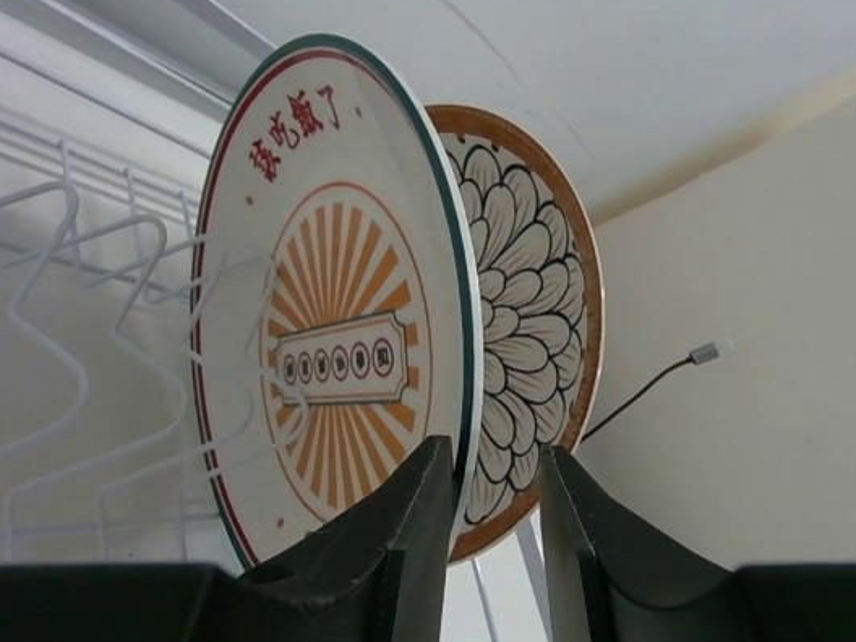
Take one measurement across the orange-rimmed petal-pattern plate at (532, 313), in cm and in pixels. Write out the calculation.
Actual span: about 15.2 cm
Opposite edges: (511, 124), (532, 508)
Apparent span = sqrt((532 - 511)^2 + (508 - 124)^2) = 385 px
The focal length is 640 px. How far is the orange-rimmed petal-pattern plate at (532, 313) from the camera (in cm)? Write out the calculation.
Distance from the camera = focal length * actual span / apparent span = 640 * 15.2 / 385 = 25.3 cm
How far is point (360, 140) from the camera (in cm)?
18.4
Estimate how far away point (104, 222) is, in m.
0.309
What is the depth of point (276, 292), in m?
0.229
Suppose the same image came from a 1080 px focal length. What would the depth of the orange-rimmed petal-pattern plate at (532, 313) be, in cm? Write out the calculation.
Distance from the camera = focal length * actual span / apparent span = 1080 * 15.2 / 385 = 42.6 cm
